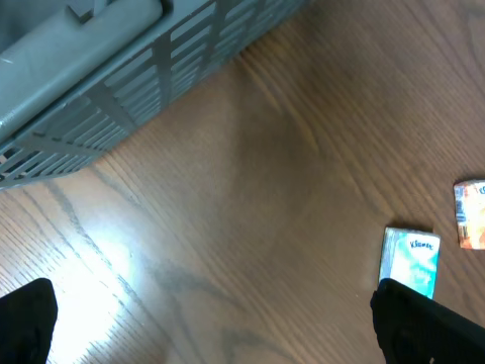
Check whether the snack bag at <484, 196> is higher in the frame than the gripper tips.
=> yes
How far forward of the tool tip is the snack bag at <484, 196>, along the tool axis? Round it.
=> roughly 24 centimetres
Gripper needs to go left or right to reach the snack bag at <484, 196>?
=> right
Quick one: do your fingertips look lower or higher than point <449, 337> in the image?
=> higher
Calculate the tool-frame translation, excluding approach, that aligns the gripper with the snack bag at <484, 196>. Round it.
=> 30 centimetres to the right; 10 centimetres down
